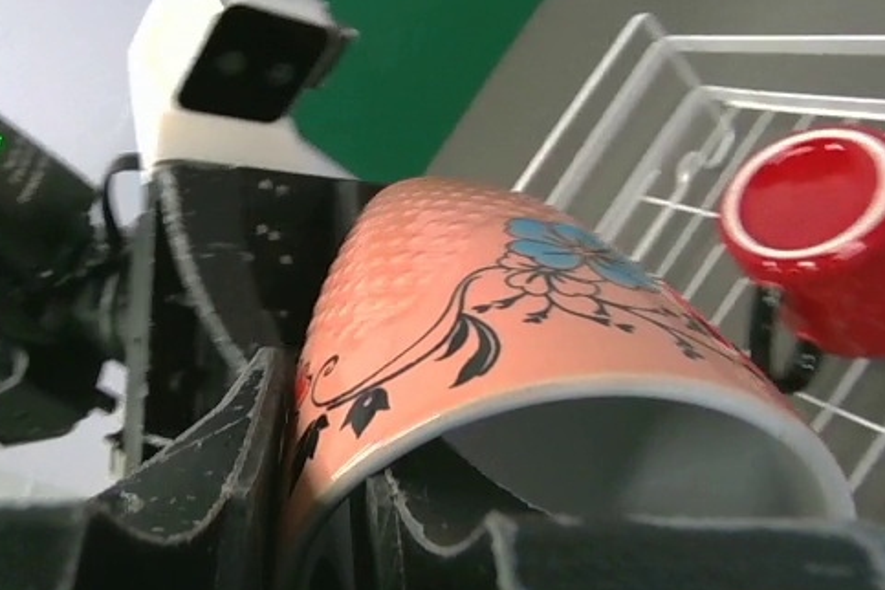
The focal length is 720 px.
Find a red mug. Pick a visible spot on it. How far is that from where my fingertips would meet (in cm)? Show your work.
Where the fingertips would meet: at (320, 365), depth ≈ 14.9 cm
Red mug: at (821, 224), depth ≈ 31.4 cm
Forward = object depth − fingertip depth = 31.4 − 14.9 = 16.5 cm
Right of the fingertips ≈ 21.7 cm
Down from the fingertips ≈ -3.9 cm
Distance = √(forward² + right² + down²) = √(16.5² + 21.7² + (-3.9)²) = 27.5 cm
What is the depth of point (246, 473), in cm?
8.5
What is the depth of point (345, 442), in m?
0.10
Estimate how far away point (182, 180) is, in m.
0.20
